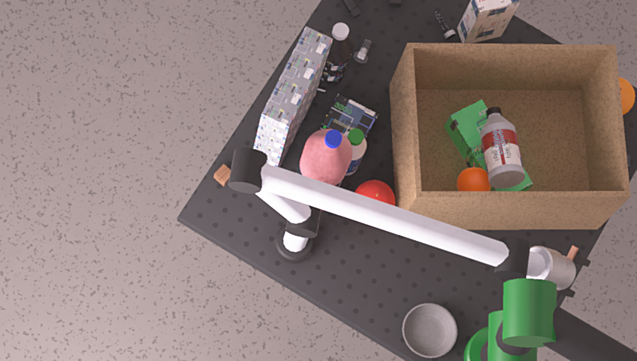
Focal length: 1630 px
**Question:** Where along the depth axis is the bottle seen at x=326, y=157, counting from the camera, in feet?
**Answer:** 9.5 ft

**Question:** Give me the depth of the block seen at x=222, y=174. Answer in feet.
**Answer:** 10.3 ft

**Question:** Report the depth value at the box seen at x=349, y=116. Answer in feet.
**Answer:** 10.5 ft

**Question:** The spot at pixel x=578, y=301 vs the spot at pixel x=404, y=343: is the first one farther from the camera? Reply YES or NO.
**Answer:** YES

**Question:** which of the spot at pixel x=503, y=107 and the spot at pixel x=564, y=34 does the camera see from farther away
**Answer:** The spot at pixel x=564, y=34

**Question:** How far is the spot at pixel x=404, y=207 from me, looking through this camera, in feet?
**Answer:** 10.1 ft

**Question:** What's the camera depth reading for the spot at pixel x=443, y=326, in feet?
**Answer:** 10.2 ft

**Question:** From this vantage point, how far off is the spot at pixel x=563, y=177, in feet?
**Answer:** 10.6 ft

